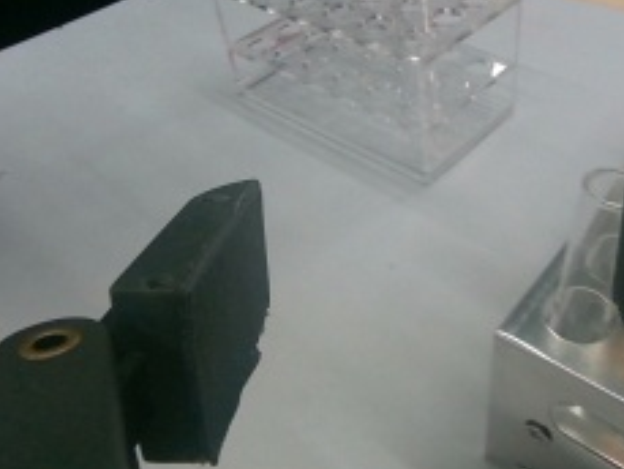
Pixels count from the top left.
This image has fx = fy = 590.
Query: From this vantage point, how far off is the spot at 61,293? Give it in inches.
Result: About 11.3 inches
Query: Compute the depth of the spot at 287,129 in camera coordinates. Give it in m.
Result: About 0.352 metres
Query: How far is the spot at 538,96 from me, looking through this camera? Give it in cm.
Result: About 33.8 centimetres
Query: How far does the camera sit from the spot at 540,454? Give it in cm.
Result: About 16.8 centimetres
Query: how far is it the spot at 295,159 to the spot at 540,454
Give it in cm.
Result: About 20.8 centimetres
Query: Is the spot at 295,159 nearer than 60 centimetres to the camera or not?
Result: Yes
